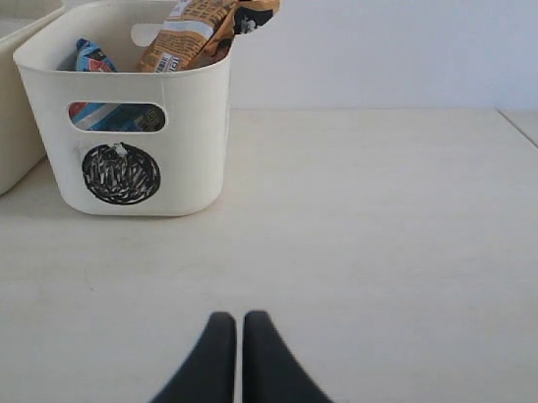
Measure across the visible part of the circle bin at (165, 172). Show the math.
Real span: about 16.4 cm
Edges: (32, 108), (228, 108)
Span in the image = 228 - 32 = 196 px
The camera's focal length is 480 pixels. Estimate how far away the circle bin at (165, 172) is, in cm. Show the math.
Depth = focal length * real span / span in the image = 480 * 16.4 / 196 = 40.2 cm
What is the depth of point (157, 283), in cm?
38.7
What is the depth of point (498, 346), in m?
0.337
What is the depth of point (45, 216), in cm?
46.3
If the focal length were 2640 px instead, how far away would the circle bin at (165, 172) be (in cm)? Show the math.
Depth = focal length * real span / span in the image = 2640 * 16.4 / 196 = 220.9 cm
